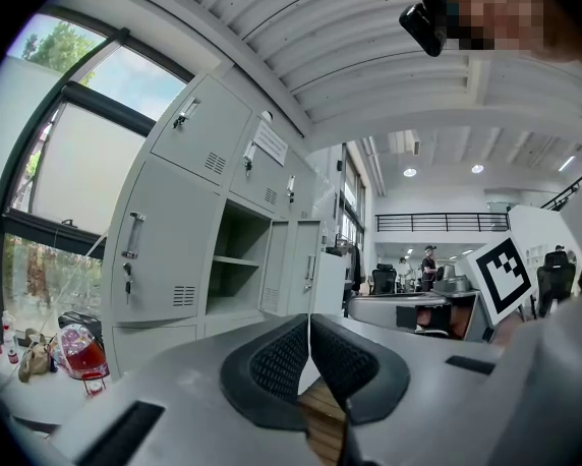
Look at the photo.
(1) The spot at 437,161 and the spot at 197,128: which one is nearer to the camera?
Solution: The spot at 197,128, by the look of it.
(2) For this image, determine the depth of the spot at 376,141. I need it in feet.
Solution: 13.6 ft or so.
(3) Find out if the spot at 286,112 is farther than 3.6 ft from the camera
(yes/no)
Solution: yes
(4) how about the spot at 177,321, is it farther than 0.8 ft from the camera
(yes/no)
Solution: yes
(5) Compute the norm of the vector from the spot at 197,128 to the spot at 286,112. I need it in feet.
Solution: 4.6 ft or so.
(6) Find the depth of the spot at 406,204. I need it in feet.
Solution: The depth is 17.2 ft.
